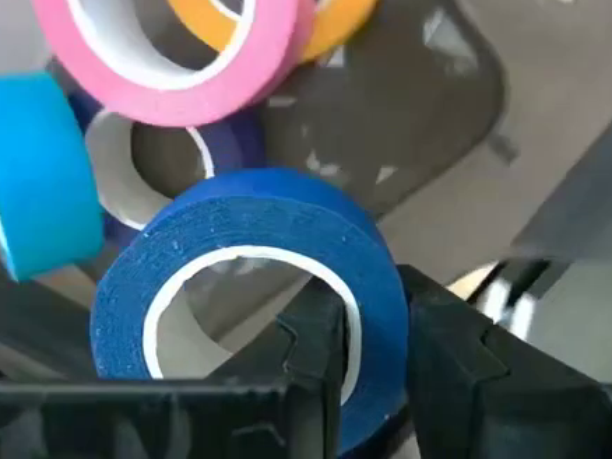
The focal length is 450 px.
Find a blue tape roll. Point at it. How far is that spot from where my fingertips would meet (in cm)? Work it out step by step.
Where the fingertips would meet: at (365, 289), depth ≈ 11.0 cm
Blue tape roll: at (23, 143), depth ≈ 12.5 cm
Ahead = object depth - fingertip depth = 12.5 - 11.0 = 1.5 cm
Right of the fingertips ≈ -9.4 cm
Down from the fingertips ≈ -3.8 cm
Straight-line distance = √(ahead² + right² + down²) = √(1.5² + (-9.4)² + (-3.8)²) = 10.2 cm
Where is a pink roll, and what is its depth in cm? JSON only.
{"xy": [169, 95], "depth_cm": 10.9}
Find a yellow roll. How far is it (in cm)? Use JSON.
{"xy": [345, 3], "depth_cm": 11.8}
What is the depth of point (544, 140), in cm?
15.7
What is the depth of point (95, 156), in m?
0.151
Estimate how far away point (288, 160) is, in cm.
16.9
